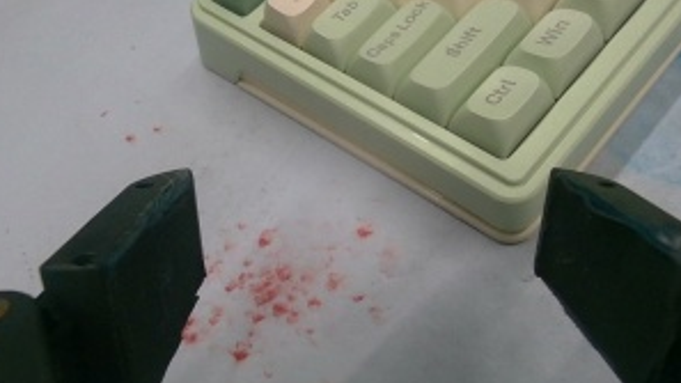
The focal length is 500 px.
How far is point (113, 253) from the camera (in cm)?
7.5
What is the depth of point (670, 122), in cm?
14.1
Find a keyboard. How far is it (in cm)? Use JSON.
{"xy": [471, 67], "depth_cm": 13.1}
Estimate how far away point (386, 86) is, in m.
0.14
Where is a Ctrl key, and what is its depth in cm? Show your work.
Pixel: (510, 102)
Edge pixels: (473, 144), (536, 74)
Size in pixels = sqrt((536 - 473)^2 + (144 - 74)^2) = 94 px
True size ≈ 2.3 cm
Distance = focal length * true size / size in pixels = 500 * 2.3 / 94 = 12.2 cm
